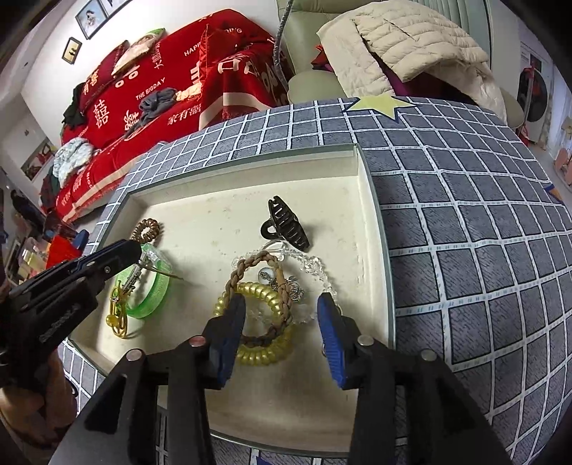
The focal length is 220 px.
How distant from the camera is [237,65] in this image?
600mm

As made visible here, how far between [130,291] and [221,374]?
0.508ft

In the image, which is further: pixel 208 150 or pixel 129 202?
pixel 208 150

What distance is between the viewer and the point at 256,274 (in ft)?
0.526

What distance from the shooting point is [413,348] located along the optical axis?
105 millimetres

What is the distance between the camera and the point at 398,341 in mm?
111

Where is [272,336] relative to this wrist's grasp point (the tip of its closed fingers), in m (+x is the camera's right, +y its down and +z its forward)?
(-0.005, 0.017, -0.008)

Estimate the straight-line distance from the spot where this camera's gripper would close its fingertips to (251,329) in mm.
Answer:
30

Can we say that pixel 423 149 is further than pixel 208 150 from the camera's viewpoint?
No

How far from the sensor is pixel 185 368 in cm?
6.1

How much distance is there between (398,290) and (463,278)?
0.055 m

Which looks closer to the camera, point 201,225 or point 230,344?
point 230,344

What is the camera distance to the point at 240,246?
7.08 inches

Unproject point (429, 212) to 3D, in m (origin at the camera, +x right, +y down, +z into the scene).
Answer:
(0.124, -0.027, 0.150)

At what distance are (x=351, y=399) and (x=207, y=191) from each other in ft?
0.765

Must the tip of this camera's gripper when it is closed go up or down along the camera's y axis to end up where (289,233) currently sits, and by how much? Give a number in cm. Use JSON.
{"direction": "up", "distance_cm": 4.5}

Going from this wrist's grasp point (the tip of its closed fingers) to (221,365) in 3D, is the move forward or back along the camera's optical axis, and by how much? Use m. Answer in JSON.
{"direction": "back", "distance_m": 0.061}

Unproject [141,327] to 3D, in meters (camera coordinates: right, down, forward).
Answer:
(-0.128, 0.076, 0.163)

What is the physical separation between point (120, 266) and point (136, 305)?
0.048 m

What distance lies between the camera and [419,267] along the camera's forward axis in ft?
0.431

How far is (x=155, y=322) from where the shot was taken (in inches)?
6.35

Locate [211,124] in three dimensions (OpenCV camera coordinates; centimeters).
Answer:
(-27.6, -48.3, 76.4)

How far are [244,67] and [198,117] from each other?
1.037ft

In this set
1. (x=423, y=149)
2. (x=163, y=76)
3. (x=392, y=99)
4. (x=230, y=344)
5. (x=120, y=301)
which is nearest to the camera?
(x=230, y=344)

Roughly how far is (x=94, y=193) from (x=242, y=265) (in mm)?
1709

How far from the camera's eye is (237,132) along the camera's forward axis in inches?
12.10

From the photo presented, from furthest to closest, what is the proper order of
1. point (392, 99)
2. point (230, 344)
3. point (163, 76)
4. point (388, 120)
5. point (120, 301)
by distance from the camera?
point (163, 76) > point (392, 99) > point (388, 120) > point (120, 301) > point (230, 344)
